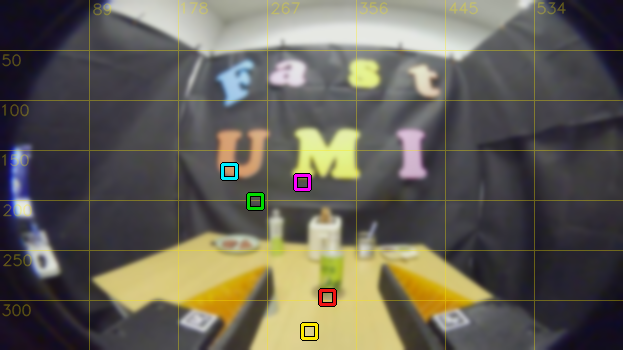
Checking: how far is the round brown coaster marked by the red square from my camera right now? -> 49 cm.
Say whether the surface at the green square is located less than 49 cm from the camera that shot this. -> No.
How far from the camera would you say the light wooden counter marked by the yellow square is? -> 33 cm.
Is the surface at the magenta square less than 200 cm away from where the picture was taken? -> Yes.
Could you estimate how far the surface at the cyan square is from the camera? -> 111 cm.
